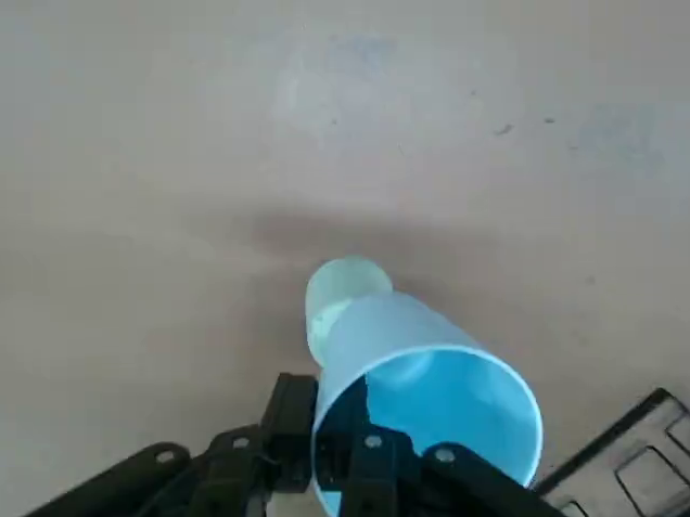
The point at <570, 326> and the green cup @ <342, 292>: which is further from the camera?
Answer:
the point at <570, 326>
What depth would a depth sensor at the camera report for the point at <636, 467>?
Answer:
about 39 centimetres
Give me the direct distance from the green cup @ <342, 292> to the point at <549, 258>.
Answer:
about 18 centimetres
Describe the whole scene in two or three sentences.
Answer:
A black gripper holds a light blue cup by its rim, with one finger inside the cup. A pale green cup is just beyond it, over a plain, light-coloured surface with a few small marks. Part of a black rack or frame shows in the lower right corner.
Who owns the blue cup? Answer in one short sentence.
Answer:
I can't tell who owns it from the photo.
Range to the point at <549, 258>?
Answer:
about 34 centimetres
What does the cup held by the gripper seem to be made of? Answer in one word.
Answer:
Plastic
